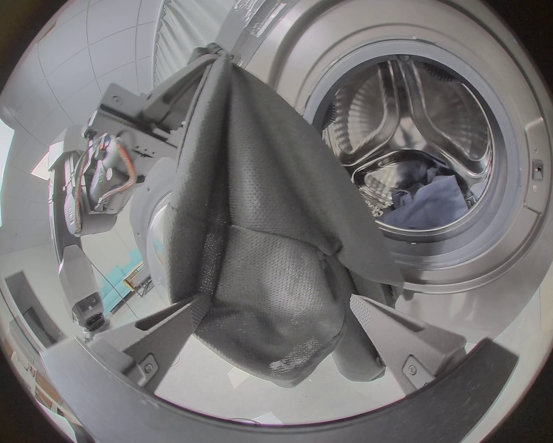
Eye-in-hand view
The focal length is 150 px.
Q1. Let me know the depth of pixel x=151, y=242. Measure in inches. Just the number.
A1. 10.7

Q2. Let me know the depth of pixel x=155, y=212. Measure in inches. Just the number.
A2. 10.6

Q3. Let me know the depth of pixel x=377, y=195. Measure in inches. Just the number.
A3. 18.3

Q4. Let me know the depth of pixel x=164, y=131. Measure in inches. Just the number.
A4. 3.7

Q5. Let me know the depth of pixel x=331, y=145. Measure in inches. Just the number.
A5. 18.9

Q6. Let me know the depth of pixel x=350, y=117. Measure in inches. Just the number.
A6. 15.0

